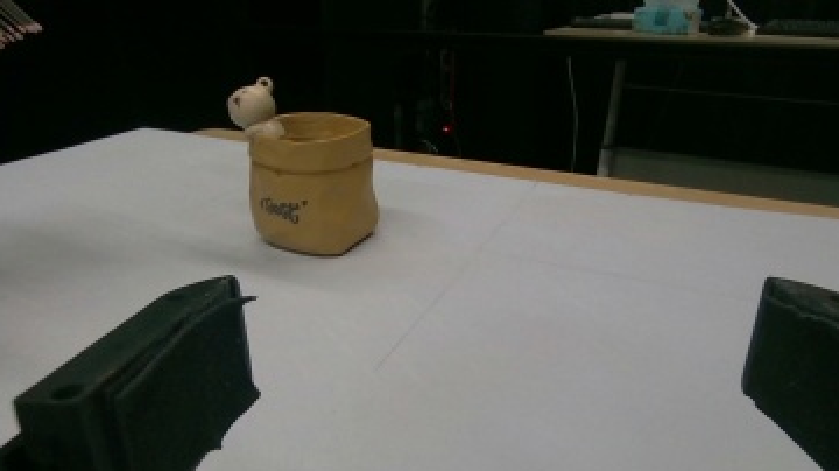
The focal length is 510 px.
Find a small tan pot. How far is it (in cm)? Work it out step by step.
Position in the image: (311, 194)
Endpoints: (250, 184), (371, 184)
Size in the image = 371 − 250 = 121 px
Real size ≈ 7.7 cm
Distance = focal length × real size ÷ size in the image = 510 × 7.7 ÷ 121 = 32.5 cm
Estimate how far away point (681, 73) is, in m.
1.541
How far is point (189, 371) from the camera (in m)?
0.068
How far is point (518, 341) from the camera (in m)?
0.254
